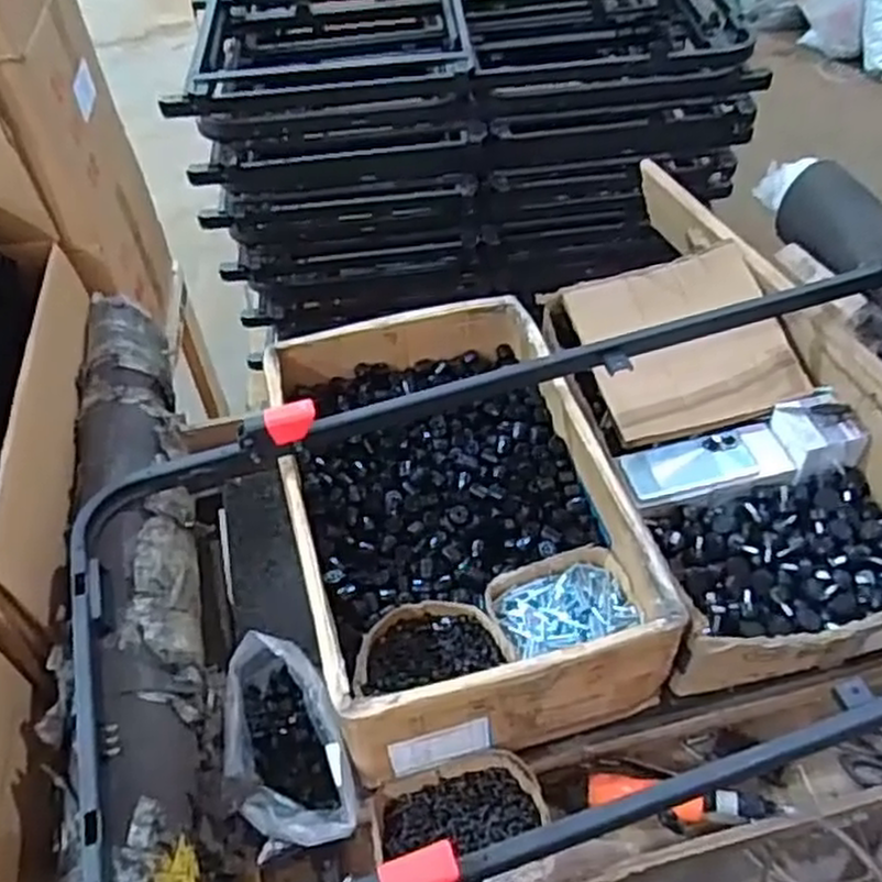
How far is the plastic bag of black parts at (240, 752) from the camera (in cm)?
86.0
